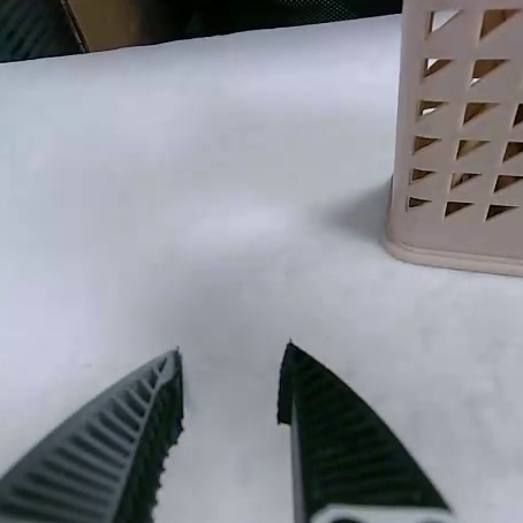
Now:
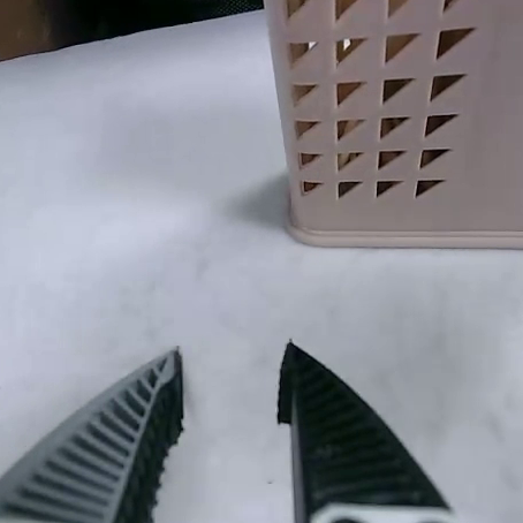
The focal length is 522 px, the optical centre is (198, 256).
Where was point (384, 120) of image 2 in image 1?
[510, 144]
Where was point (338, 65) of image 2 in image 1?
[472, 84]
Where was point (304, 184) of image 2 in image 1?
[410, 200]
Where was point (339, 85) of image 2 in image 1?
[469, 105]
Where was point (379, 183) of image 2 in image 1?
[491, 207]
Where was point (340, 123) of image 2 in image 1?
[461, 143]
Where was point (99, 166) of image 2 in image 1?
[189, 162]
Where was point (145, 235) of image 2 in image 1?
[233, 234]
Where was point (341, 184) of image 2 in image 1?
[450, 204]
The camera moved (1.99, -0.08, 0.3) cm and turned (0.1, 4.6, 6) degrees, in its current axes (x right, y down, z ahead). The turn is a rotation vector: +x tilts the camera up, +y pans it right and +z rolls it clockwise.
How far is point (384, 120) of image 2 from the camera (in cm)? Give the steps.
Match in image 1: (510, 144)
Lens distortion: small
Corrected for the turn = (510, 144) rotated by (-0.1, -4.6, -6) degrees = (443, 121)
Shift in x = 443 − 384 = 59 px
Pixels from centre = 443 − 198 = 245 px
Depth = (focal length × move right − pixels from centre × move ahead) / shift = (522 × 1.99 − 245 × 0.3) / 59 = (1038.78 − 73.5) / 59 = 965.28 / 59 = 16.4 cm
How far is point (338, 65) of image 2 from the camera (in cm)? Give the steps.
Match in image 1: (472, 84)
Lens distortion: small
Corrected for the turn = (472, 84) rotated by (-0.1, -4.6, -6) degrees = (402, 67)
Shift in x = 402 − 338 = 64 px
Pixels from centre = 402 − 198 = 204 px
Depth = (focal length × move right − pixels from centre × move ahead) / shift = (522 × 1.99 − 204 × 0.3) / 64 = (1038.78 − 61.2) / 64 = 977.58 / 64 = 15.3 cm
